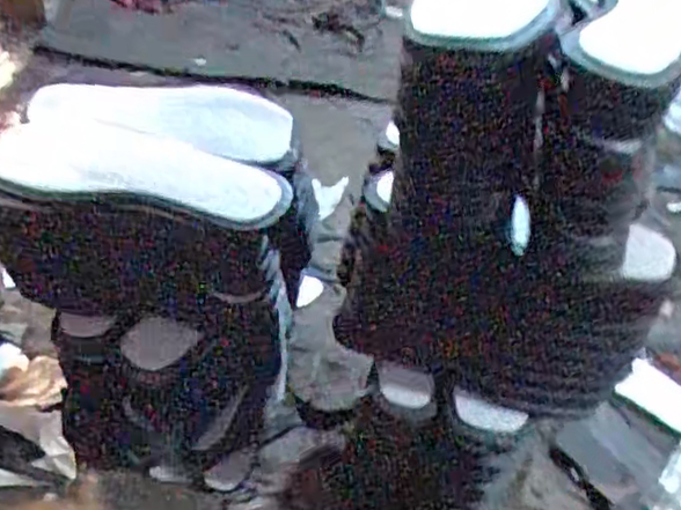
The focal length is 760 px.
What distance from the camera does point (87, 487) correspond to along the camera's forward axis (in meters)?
0.717

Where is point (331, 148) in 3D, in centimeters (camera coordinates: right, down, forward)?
(-1.5, -18.3, 129.2)

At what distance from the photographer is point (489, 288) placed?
0.574m

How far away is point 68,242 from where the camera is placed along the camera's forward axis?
0.641m

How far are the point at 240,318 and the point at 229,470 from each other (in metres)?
0.165

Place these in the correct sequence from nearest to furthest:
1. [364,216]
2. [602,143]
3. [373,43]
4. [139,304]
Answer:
1. [602,143]
2. [364,216]
3. [139,304]
4. [373,43]

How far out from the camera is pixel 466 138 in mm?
511

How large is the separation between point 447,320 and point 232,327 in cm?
20.2

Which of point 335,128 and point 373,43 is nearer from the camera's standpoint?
point 335,128

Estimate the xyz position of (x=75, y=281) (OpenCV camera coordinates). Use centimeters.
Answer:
(-23.6, 2.4, 67.0)

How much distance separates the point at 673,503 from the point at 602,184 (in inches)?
14.89

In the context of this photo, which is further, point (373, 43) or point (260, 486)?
point (373, 43)

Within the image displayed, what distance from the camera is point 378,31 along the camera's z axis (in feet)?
4.906

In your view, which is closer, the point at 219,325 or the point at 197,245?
the point at 197,245

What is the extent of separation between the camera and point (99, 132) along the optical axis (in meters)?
0.637

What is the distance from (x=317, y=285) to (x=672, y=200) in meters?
0.525

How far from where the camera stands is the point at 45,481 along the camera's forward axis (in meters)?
0.714

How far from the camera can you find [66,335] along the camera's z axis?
703 mm

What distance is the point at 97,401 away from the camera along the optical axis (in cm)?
73.5

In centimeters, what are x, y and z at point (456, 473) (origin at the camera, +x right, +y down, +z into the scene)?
(9.9, 18.7, 65.5)

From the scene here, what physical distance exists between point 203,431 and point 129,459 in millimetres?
80

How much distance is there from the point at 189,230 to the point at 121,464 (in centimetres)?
28.0

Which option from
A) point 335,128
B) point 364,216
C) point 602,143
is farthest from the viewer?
point 335,128
